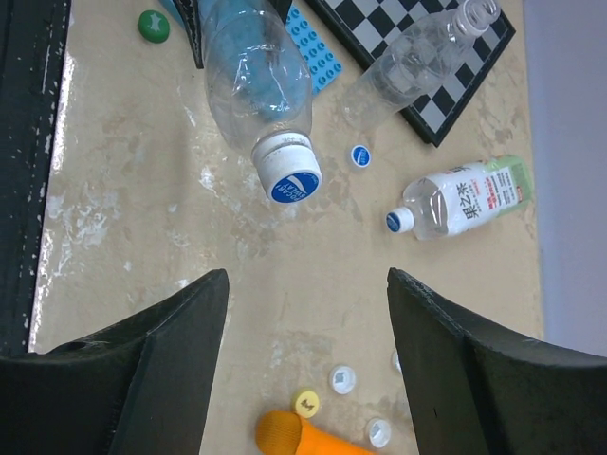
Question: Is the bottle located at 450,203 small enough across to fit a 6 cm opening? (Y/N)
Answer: N

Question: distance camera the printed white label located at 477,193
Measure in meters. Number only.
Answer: 0.469

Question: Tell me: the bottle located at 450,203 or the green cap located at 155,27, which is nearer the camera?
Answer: green cap

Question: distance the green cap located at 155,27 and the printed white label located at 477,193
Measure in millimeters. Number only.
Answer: 412

